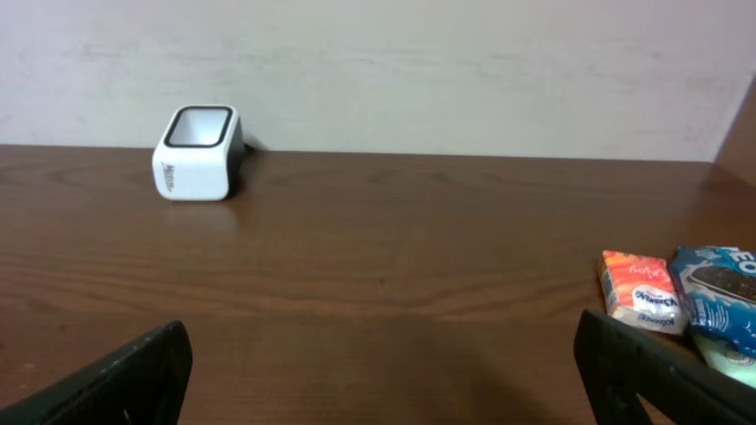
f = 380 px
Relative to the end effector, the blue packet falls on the right.
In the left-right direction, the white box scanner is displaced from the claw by 0.208 meters to the left.
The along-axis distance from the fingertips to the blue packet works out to 0.183 meters.
